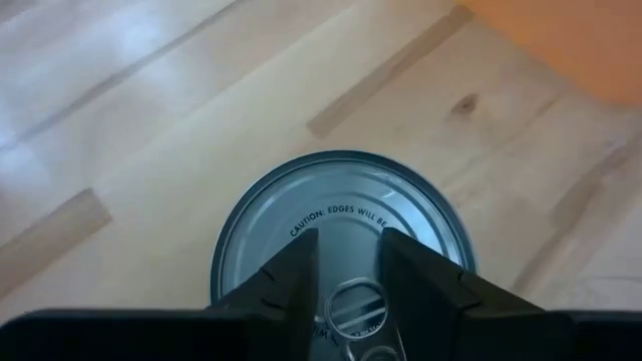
Which of the metal can located at (340, 256) or the point at (554, 184) is the shorter distance from the camera? Answer: The metal can located at (340, 256).
Which object lies further away from the lens, the point at (18, 50) or the point at (349, 200)? Answer: The point at (18, 50).
The point at (302, 88) — depth? Answer: 0.161 meters.
Please report the distance between the lens and the point at (586, 93). Answer: 0.158 meters.
Taking 0.24 meters as the threshold, is the point at (401, 61) beyond it from the camera? Answer: Nope.
What distance is the point at (586, 322) from the camera at? Answer: 0.035 meters.
